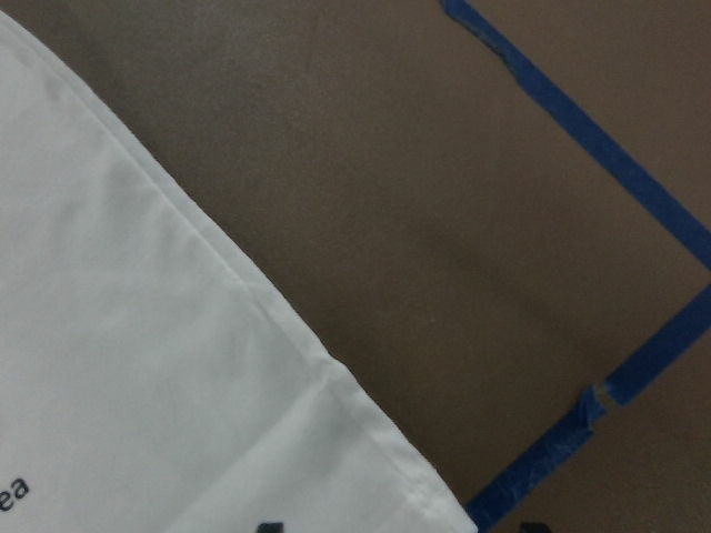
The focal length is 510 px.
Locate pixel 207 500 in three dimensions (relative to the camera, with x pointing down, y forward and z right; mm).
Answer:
(79, 172, -50)

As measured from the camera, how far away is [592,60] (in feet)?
0.635

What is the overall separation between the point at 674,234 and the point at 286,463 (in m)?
0.155

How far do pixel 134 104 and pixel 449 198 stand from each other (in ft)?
0.427

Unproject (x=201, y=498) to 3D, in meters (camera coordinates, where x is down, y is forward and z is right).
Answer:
(0.078, 0.173, -0.052)

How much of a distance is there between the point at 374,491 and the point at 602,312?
97mm

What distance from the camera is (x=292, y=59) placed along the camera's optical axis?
0.669 ft

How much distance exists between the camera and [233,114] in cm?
20.1

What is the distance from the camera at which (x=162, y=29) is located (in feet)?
0.695

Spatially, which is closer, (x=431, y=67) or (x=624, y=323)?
(x=624, y=323)

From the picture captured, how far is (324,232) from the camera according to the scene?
0.618 feet

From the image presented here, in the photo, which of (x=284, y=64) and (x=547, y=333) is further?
(x=284, y=64)

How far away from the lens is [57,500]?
0.575 feet

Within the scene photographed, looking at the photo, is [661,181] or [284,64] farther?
[284,64]

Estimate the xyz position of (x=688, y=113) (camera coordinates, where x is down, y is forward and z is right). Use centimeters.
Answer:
(-5.5, 18.6, 12.1)

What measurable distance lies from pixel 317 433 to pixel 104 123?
14.6 centimetres

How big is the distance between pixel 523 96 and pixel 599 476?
5.33 inches

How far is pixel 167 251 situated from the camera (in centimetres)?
19.2

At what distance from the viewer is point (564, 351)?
0.568 feet

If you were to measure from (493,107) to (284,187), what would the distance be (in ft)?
0.276

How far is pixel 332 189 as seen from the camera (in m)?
0.192
